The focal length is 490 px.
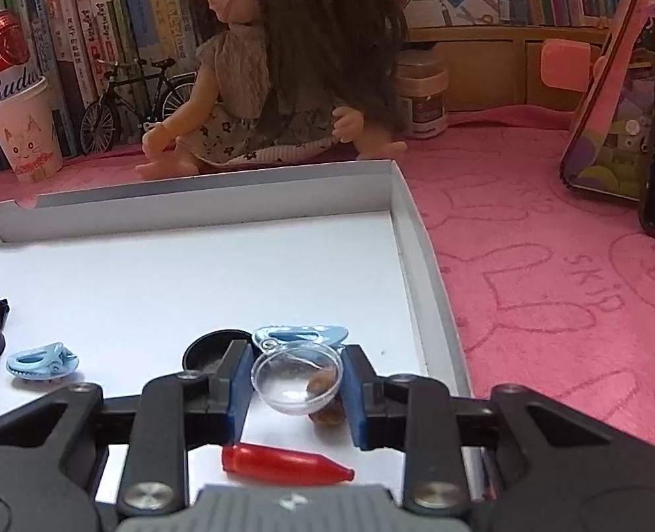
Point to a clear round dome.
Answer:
(294, 382)

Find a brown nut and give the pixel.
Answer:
(331,415)

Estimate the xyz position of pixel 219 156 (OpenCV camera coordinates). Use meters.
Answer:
(-0.089, -0.090, 0.394)

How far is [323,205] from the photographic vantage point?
0.305m

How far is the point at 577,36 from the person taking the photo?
405 millimetres

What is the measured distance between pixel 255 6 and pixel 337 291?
23.3cm

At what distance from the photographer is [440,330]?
0.177 m

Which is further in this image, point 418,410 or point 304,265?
point 304,265

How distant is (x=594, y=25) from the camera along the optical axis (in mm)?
423

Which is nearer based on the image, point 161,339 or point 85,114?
point 161,339

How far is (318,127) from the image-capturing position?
372 millimetres

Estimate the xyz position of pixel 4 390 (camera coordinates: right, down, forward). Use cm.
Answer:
(-15.0, 6.1, 19.2)

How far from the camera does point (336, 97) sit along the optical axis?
353 millimetres

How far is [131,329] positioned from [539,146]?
1.112ft

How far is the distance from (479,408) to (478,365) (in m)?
0.111

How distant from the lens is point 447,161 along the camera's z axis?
36.9 cm

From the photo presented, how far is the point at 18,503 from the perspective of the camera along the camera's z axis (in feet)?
0.160

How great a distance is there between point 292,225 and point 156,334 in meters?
0.111

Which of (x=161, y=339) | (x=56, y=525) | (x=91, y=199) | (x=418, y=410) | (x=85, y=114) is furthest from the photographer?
(x=85, y=114)
